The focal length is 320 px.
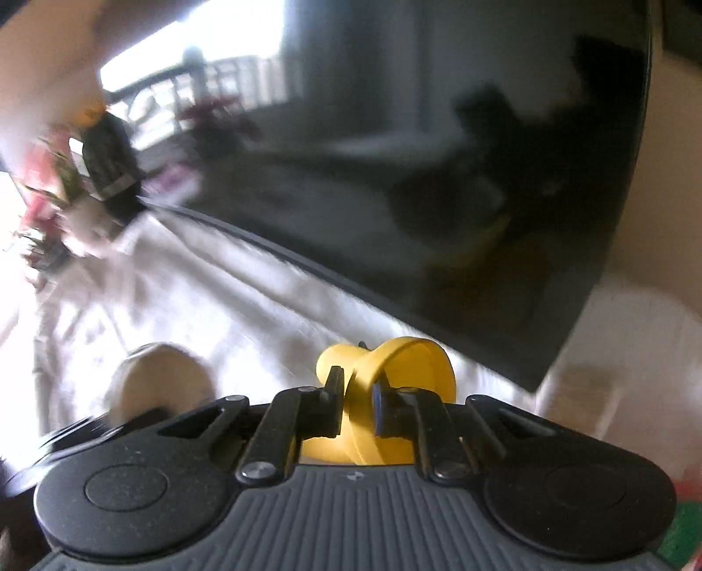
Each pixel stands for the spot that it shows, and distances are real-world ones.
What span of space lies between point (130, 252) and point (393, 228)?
1.688 ft

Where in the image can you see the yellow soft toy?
[395,365]

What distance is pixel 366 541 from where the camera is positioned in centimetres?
4.0

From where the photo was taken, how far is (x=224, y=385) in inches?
12.32

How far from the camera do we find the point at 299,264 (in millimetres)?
358

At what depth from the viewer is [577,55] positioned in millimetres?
86

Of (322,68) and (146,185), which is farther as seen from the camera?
(146,185)

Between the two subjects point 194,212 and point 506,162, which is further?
point 194,212

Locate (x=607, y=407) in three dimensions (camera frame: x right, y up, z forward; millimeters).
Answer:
(247, -112, 232)

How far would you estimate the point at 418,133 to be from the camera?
17.0cm

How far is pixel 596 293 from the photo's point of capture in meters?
0.23

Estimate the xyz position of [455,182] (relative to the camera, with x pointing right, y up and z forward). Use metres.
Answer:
(0.058, 0.062, 0.173)

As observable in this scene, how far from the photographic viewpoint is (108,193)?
0.57m

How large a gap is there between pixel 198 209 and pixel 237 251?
111mm

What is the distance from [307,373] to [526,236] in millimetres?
219

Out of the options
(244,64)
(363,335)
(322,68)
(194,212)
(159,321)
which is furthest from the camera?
(194,212)

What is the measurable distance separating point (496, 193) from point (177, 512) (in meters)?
0.18

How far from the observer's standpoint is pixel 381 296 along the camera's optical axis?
29.4 cm
